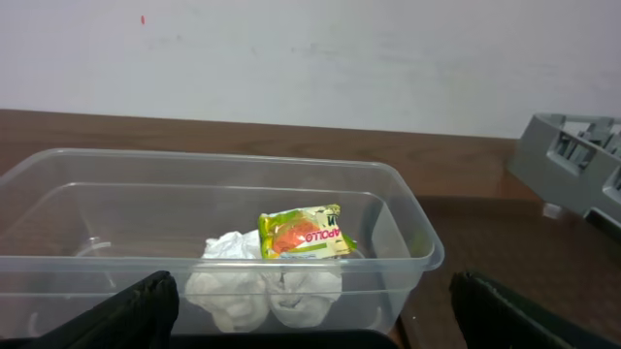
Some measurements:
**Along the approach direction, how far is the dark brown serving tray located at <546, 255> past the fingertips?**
21.6 cm

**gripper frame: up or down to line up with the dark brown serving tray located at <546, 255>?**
down

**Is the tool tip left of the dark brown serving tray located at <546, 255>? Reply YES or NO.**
YES

